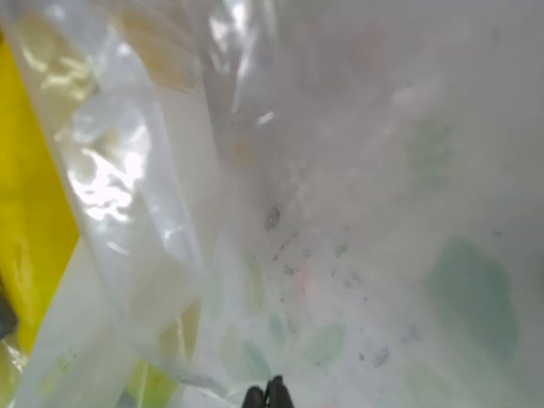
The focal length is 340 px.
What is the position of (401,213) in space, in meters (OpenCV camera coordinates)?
(0.061, 0.004, 0.160)

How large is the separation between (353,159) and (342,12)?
0.078 meters

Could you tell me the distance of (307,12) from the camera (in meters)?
0.210

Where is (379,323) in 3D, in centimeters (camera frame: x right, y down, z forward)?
(5.3, 5.5, 16.7)

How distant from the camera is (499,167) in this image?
13.2 cm

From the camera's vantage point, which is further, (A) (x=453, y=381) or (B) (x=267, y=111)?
(B) (x=267, y=111)

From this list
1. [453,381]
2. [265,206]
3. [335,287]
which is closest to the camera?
[453,381]

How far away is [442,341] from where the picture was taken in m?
0.145

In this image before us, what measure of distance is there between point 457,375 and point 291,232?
10.9 cm

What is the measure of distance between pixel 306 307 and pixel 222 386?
10.8 centimetres

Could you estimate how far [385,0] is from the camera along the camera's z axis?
17.0 centimetres

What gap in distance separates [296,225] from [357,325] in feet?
0.211

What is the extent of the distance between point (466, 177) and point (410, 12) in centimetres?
7.7

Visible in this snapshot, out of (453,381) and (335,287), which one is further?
(335,287)

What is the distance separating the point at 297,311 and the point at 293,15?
0.174m

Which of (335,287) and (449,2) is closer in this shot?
(449,2)

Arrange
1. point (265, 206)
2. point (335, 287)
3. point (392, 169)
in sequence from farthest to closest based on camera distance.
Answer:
1. point (265, 206)
2. point (335, 287)
3. point (392, 169)

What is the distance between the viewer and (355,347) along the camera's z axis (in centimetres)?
17.6

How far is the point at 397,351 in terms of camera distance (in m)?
0.160

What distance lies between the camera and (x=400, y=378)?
0.519 ft

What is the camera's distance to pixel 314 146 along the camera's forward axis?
0.662ft

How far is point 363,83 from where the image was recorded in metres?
0.177

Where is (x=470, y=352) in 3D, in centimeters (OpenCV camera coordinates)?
(8.0, 5.6, 13.7)
